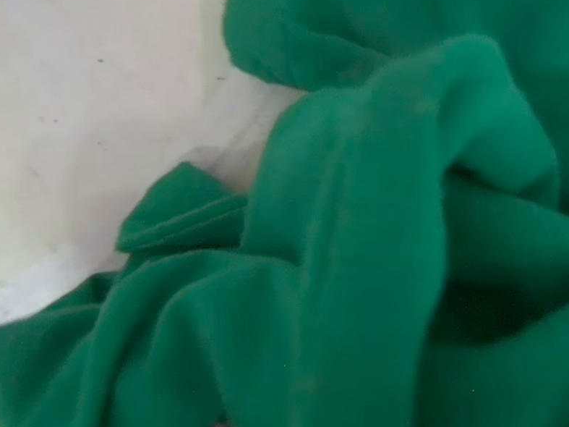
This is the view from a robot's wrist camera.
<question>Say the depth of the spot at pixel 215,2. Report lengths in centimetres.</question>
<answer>13.3</answer>
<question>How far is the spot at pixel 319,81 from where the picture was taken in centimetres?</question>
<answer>11.8</answer>
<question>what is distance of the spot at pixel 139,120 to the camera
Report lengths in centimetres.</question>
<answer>14.8</answer>
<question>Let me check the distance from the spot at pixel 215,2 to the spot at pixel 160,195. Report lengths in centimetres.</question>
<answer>5.0</answer>
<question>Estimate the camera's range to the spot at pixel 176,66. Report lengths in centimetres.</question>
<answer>14.1</answer>
